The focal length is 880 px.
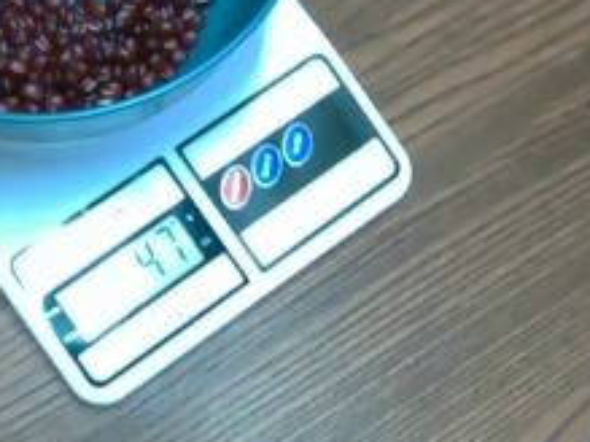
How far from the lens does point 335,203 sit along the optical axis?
1.086 feet

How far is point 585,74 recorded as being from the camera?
15.09 inches

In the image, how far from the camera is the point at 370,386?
33.2 cm

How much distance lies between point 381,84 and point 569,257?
101 mm

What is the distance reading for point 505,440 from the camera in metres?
0.336

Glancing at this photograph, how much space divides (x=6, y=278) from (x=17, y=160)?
4.3cm

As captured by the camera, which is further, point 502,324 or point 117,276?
point 502,324

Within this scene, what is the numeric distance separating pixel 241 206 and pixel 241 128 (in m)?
0.029

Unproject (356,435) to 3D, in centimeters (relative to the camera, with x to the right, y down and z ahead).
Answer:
(2.3, 8.0, 32.6)

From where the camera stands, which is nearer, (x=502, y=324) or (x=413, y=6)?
(x=502, y=324)

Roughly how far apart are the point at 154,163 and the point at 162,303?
0.051 meters

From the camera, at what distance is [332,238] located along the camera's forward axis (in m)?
0.329

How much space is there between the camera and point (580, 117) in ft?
1.239

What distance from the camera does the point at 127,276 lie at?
0.306 m

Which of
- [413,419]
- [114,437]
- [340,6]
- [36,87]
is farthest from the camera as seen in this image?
[340,6]

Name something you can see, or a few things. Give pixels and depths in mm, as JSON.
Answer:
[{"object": "scale", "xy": [335, 179], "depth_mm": 332}]

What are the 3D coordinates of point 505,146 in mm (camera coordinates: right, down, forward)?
(83, -29, 368)

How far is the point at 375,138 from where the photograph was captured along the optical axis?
33.9 cm
